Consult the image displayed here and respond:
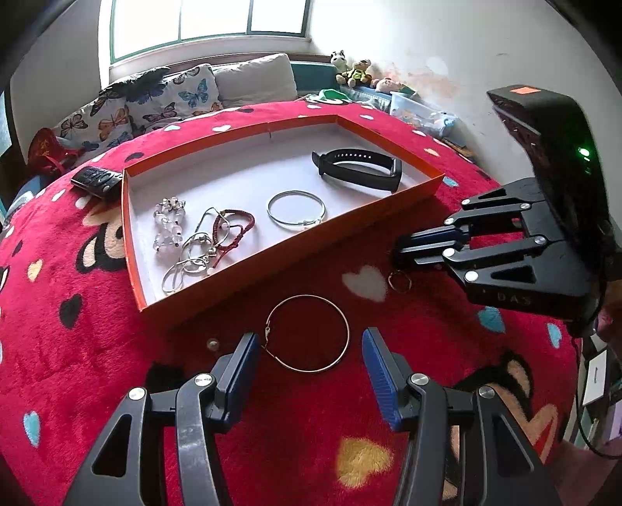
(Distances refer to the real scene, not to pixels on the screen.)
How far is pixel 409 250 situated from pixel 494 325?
0.327ft

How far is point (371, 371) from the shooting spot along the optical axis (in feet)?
0.322

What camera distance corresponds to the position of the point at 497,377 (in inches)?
4.80

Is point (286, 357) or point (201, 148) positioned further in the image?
point (201, 148)

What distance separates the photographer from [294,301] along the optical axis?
14.7 cm

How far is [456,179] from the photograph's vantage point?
0.297 meters

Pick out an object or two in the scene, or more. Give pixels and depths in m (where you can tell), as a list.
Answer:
- black watch band (358, 169)
- bright window (210, 23)
- large gold hoop (306, 332)
- orange tray (388, 202): 0.182 m
- red blanket (97, 369)
- silver bangle (296, 208)

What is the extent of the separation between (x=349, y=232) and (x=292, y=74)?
72.98 inches

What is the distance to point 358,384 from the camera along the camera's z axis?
0.119 metres

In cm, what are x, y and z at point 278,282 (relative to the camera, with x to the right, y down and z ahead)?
(-2.1, 0.8, 15.4)

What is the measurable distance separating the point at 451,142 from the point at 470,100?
1.218 feet

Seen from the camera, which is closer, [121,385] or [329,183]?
[121,385]

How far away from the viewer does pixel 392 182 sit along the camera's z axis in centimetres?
21.7

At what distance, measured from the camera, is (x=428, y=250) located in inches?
5.88

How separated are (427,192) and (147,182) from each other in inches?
11.93

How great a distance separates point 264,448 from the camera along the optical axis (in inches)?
3.67

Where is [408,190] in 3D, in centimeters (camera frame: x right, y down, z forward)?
(8.5, -7.0, 18.9)
